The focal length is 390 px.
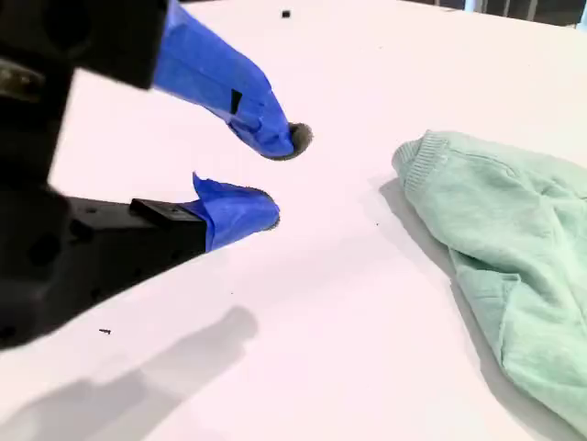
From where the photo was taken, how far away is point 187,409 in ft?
0.41

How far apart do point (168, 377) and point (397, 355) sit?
0.254 ft

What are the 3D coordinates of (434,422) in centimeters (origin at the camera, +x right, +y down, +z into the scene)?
(3.5, 6.6, 11.6)

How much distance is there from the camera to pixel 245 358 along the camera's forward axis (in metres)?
0.14

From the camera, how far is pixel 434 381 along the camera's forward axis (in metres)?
0.13

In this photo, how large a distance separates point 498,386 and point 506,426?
13mm

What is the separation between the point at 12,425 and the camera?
0.12 metres

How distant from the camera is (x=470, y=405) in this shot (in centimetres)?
12.1

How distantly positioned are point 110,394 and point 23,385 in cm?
3.1

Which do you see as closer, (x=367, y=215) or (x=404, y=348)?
(x=404, y=348)

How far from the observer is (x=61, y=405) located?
0.13 m

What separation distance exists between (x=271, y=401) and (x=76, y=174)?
216 millimetres

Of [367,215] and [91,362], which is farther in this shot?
[367,215]

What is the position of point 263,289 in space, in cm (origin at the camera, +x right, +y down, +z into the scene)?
(-2.1, 3.5, 16.4)

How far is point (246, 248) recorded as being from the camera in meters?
0.19

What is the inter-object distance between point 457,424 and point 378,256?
0.08m

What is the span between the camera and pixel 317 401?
4.85 inches

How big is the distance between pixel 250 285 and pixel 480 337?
0.09 meters

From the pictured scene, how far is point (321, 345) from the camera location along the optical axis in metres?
0.14

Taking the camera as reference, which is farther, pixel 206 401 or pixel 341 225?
pixel 341 225

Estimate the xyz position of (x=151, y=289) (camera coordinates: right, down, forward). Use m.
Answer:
(-0.068, 0.036, 0.168)
